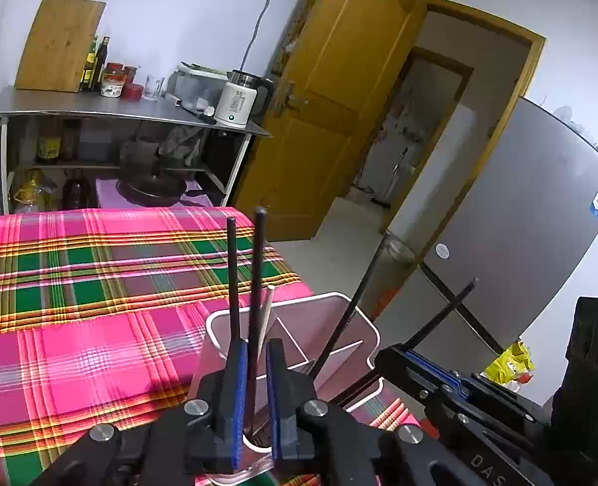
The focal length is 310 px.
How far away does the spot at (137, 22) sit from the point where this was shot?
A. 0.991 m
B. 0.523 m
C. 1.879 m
A.
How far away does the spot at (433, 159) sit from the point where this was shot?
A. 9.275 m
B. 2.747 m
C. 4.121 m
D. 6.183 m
B.
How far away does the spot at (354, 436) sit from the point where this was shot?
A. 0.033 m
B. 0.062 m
B.
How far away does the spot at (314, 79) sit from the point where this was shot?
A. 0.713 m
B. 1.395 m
B.
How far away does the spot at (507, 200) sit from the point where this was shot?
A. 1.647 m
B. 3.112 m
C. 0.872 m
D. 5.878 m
C.
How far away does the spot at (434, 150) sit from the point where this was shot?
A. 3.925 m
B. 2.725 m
B.
